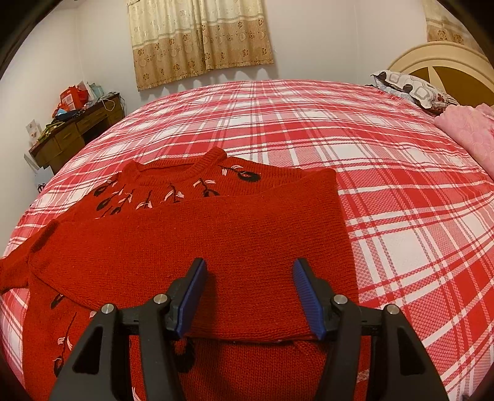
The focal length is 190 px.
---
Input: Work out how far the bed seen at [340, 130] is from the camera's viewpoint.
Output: Approx. 29.0 centimeters.
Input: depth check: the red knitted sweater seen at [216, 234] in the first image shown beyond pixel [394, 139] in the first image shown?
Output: Nope.
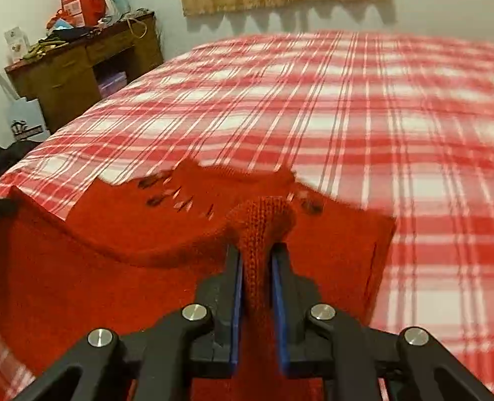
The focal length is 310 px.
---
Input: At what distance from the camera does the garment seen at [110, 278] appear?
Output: Approx. 27.6 centimeters.
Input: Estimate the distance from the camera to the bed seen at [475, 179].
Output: Approx. 32.2 centimeters.
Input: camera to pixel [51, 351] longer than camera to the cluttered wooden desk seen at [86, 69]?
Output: Nope.
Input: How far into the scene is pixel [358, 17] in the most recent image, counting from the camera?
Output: Approx. 170.1 centimeters.
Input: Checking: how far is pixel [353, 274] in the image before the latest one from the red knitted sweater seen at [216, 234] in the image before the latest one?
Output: Approx. 10.6 centimeters.
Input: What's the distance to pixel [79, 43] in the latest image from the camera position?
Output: Approx. 152.4 centimeters.
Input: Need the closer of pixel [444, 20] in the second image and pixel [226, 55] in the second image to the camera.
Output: Pixel [226, 55] in the second image.
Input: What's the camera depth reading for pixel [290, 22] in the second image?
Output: Approx. 188.7 centimeters.
